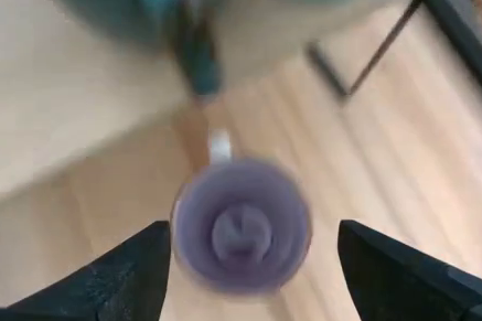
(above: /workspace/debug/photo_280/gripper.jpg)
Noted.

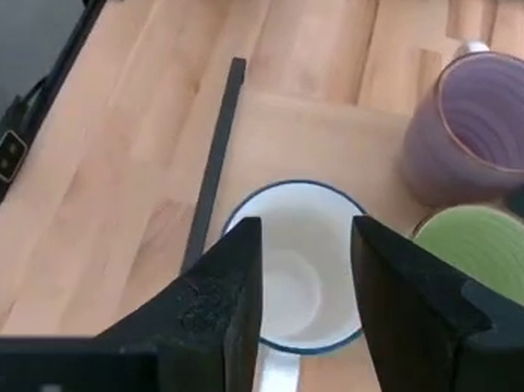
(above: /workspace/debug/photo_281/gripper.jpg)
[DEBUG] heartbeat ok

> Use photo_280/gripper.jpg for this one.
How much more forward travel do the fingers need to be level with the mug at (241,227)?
Roughly 4.3 inches ahead of the tips.
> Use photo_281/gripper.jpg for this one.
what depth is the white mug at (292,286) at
I'd say 12.9 inches.
